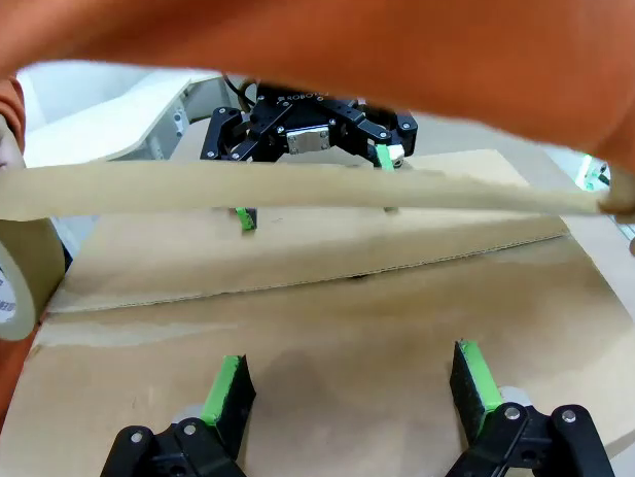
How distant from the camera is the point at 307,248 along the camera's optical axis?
226mm

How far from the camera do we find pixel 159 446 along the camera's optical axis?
87 mm

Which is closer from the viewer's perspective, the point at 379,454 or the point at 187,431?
the point at 187,431

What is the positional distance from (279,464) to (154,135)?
3.270 feet

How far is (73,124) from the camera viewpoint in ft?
3.317

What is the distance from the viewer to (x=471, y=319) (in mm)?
159

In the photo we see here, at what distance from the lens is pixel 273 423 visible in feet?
0.429

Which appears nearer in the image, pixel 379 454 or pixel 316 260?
pixel 379 454

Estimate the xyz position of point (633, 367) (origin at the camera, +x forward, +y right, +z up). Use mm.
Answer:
(119, 144, -58)

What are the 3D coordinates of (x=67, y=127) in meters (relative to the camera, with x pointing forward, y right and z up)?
(1.000, -0.822, 0.369)

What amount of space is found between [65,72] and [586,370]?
1.963 m

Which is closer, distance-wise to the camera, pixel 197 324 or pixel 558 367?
pixel 558 367

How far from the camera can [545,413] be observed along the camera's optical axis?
0.114 m

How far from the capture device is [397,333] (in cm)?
15.8

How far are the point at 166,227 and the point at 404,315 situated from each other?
189 millimetres

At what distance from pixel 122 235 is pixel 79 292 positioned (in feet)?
0.207

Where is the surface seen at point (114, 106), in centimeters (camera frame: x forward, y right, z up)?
(104.4, -66.0, 43.1)

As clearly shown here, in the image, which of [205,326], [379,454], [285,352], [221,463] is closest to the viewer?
[221,463]

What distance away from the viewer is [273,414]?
13.4 cm

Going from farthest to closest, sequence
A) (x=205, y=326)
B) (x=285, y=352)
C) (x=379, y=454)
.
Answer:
(x=205, y=326), (x=285, y=352), (x=379, y=454)

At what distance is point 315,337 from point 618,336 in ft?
0.481

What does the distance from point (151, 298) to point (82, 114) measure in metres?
1.218

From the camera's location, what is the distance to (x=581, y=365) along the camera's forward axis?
0.126 meters
